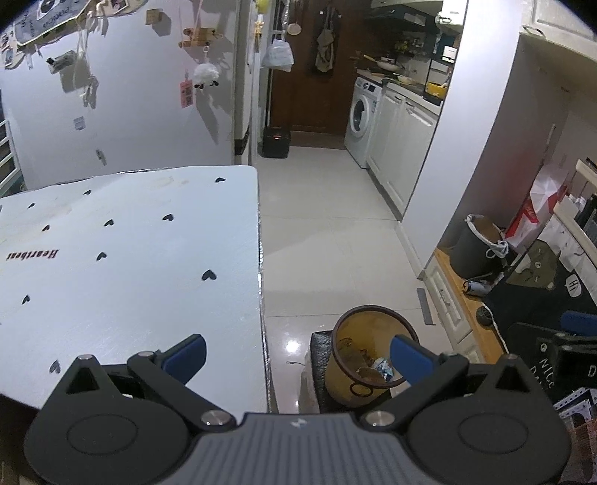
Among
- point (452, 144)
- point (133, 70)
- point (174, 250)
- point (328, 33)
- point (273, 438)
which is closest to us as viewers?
point (273, 438)

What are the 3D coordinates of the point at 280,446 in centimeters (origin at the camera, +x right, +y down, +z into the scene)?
(-0.4, 3.7, 5.1)

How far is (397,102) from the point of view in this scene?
5.543ft

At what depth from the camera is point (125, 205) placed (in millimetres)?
599

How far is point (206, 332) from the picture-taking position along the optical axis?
0.40 m

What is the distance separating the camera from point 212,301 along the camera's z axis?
1.453 ft

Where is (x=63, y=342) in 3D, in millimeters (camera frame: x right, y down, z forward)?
(-405, 120, 341)

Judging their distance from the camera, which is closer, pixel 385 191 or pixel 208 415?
pixel 208 415

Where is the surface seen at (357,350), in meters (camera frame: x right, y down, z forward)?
(0.168, 0.225, 0.768)

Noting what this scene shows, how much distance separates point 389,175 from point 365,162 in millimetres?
527

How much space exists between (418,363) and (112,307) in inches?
18.95

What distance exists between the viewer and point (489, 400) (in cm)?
5.7

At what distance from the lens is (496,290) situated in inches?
41.36

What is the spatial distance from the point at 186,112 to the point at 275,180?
4.432 ft

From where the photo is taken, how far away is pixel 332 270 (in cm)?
156.5

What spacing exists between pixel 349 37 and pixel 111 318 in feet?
10.46

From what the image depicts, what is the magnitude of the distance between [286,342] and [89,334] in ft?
3.12

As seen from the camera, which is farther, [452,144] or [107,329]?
[452,144]

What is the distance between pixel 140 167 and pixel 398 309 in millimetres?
1432

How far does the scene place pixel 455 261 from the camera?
4.207 feet

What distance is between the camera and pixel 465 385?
0.08m

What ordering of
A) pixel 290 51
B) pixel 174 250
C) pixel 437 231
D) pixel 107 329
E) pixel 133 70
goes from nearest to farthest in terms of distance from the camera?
pixel 107 329 → pixel 174 250 → pixel 133 70 → pixel 437 231 → pixel 290 51

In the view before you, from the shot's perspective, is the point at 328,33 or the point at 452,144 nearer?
the point at 452,144
